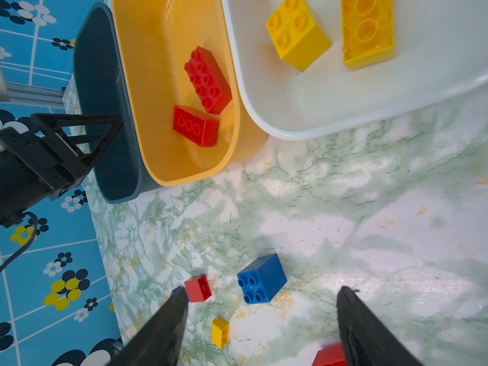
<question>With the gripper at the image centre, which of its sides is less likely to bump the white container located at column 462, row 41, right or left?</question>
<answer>left</answer>
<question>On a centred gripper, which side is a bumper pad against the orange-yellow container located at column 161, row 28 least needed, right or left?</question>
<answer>right</answer>
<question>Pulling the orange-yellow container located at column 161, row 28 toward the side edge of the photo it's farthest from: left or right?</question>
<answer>right</answer>
